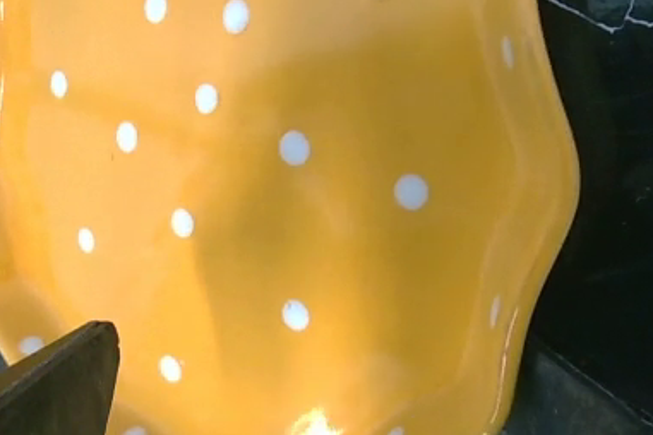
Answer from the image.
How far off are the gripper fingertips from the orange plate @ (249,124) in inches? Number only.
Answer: 2.2
